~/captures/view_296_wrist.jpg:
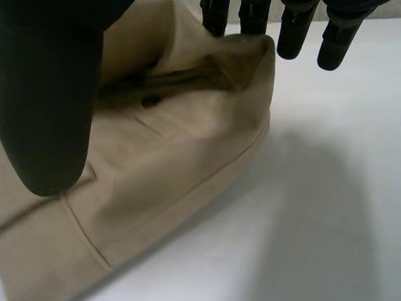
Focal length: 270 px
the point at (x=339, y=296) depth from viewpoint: 0.21 meters
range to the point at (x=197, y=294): 0.23 meters
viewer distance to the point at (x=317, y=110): 0.37 meters
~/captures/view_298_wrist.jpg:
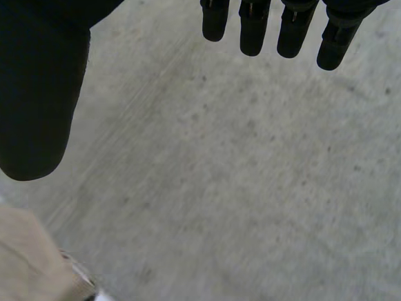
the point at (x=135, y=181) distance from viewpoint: 0.49 meters
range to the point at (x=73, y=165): 0.51 meters
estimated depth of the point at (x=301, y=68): 0.46 meters
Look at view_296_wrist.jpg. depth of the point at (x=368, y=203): 0.26 meters
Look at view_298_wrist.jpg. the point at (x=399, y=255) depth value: 0.40 meters
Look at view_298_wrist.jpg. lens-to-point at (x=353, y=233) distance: 0.42 meters
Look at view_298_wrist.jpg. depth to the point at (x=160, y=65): 0.53 meters
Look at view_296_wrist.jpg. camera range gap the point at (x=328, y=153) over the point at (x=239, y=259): 0.07 meters
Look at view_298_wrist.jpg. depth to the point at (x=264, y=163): 0.46 meters
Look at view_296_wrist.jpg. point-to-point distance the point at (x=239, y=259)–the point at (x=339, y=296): 0.08 meters
